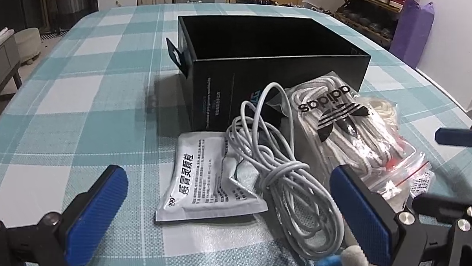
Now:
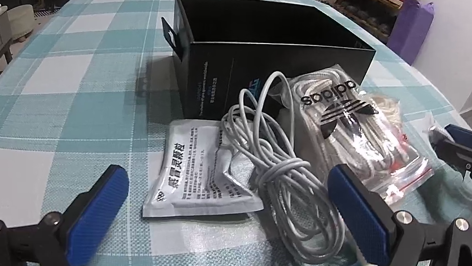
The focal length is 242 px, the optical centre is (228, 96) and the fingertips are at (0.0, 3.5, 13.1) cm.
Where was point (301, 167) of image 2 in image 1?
[301, 169]
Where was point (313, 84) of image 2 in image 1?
[310, 91]
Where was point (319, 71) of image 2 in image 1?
[314, 79]
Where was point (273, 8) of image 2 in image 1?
[272, 23]
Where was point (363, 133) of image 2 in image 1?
[358, 134]
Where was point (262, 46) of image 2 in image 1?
[260, 60]
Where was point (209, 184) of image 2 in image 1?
[217, 189]
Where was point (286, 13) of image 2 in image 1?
[286, 27]
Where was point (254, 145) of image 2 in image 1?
[254, 150]
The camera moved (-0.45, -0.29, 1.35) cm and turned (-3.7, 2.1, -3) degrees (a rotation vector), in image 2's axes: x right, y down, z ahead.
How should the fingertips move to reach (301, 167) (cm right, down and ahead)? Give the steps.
Same point in image 1: (301, 169)
Lens distortion: small
Without the rotation = (301, 169) rotated by (3.7, -2.1, 3) degrees = (287, 155)
Parallax in x = 287 - 301 = -14 px
Pixels from centre = 287 - 228 = 59 px
Depth = (focal length · move right - pixels from centre · move ahead) / parallax = (242 · (-0.45) - 59 · 1.35) / (-14) = (-108.9 - 79.65) / (-14) = -188.55 / (-14) = 13.5 cm
Right of the camera ≈ 4.4 cm
Down from the camera ≈ 4.3 cm
Offset = (right, down, depth) - fingertips = (4.4, 4.3, 13.5) - (0.0, 3.5, 13.1) = (4.4, 0.8, 0.4) cm
Between the fingers? maybe
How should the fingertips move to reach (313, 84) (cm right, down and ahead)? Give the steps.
Same point in image 1: (310, 91)
Lens distortion: small
Without the rotation = (310, 91) rotated by (3.7, -2.1, 3) degrees = (301, 80)
Parallax in x = 301 - 313 = -12 px
Pixels from centre = 301 - 228 = 73 px
Depth = (focal length · move right - pixels from centre · move ahead) / parallax = (242 · (-0.45) - 73 · 1.35) / (-12) = (-108.9 - 98.55) / (-12) = -207.45 / (-12) = 17.3 cm
Right of the camera ≈ 6.4 cm
Down from the camera ≈ -0.9 cm
Offset = (right, down, depth) - fingertips = (6.4, -0.9, 17.3) - (0.0, 3.5, 13.1) = (6.4, -4.4, 4.2) cm
Between the fingers? no
